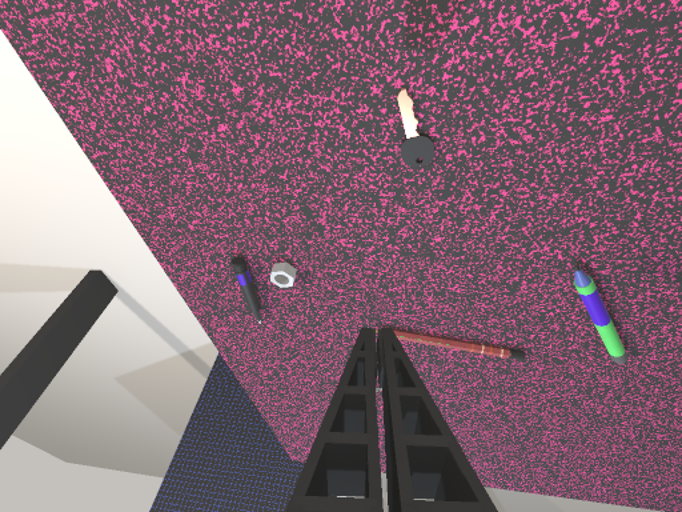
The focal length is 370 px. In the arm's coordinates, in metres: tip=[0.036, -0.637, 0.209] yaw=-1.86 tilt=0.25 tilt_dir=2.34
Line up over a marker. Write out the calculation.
Marker: at (247, 286)
Where the gripper would land: (392, 185)
Error right in the image ≈ -0.115 m
Error up in the image ≈ -0.106 m
Image right, in the arm's axes = (cos(yaw), sin(yaw)) = (cos(-1.86), sin(-1.86)) = (-0.285, -0.958)
Image up, in the arm's axes = (-sin(yaw), cos(yaw)) = (0.958, -0.285)
Move = error right × image right + error up × image up = -0.115 × (-0.285, -0.958) + (-0.106) × (0.958, -0.285) = (-0.069, 0.140) m
New position = tip + move = (0.036, -0.637) + (-0.069, 0.140) = (-0.033, -0.497) m
Distance to move = √((-0.069)² + 0.140²) = 0.156 m
Already lined up (within 0.02 m)? 0.156 ≥ 0.02, so no
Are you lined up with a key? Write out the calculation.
Key: at (413, 139)
Where the gripper would land: (392, 185)
Error right in the image ≈ 0.009 m
Error up in the image ≈ 0.034 m
Image right, in the arm's axes = (cos(yaw), sin(yaw)) = (cos(-1.86), sin(-1.86)) = (-0.285, -0.958)
Image up, in the arm's axes = (-sin(yaw), cos(yaw)) = (0.958, -0.285)
Move = error right × image right + error up × image up = 0.009 × (-0.285, -0.958) + 0.034 × (0.958, -0.285) = (0.030, -0.018) m
New position = tip + move = (0.036, -0.637) + (0.030, -0.018) = (0.066, -0.655) m
Distance to move = √(0.030² + (-0.018)²) = 0.035 m
Lined up (within 0.02 m)? 0.035 ≥ 0.02, so no
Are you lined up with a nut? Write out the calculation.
Nut: at (281, 279)
Where the gripper would land: (392, 185)
Error right in the image ≈ -0.085 m
Error up in the image ≈ -0.099 m
Image right, in the arm's axes = (cos(yaw), sin(yaw)) = (cos(-1.86), sin(-1.86)) = (-0.285, -0.958)
Image up, in the arm's axes = (-sin(yaw), cos(yaw)) = (0.958, -0.285)
Move = error right × image right + error up × image up = -0.085 × (-0.285, -0.958) + (-0.099) × (0.958, -0.285) = (-0.071, 0.110) m
New position = tip + move = (0.036, -0.637) + (-0.071, 0.110) = (-0.035, -0.527) m
Distance to move = √((-0.071)² + 0.110²) = 0.131 m
Lined up (within 0.02 m)? 0.131 ≥ 0.02, so no
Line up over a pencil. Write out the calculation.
Pencil: at (460, 344)
Where the gripper would land: (392, 185)
Error right in the image ≈ 0.074 m
Error up in the image ≈ -0.162 m
Image right, in the arm's axes = (cos(yaw), sin(yaw)) = (cos(-1.86), sin(-1.86)) = (-0.285, -0.958)
Image up, in the arm's axes = (-sin(yaw), cos(yaw)) = (0.958, -0.285)
Move = error right × image right + error up × image up = 0.074 × (-0.285, -0.958) + (-0.162) × (0.958, -0.285) = (-0.176, -0.025) m
New position = tip + move = (0.036, -0.637) + (-0.176, -0.025) = (-0.140, -0.662) m
Distance to move = √((-0.176)² + (-0.025)²) = 0.178 m
Already lined up (within 0.02 m)? 0.178 ≥ 0.02, so no
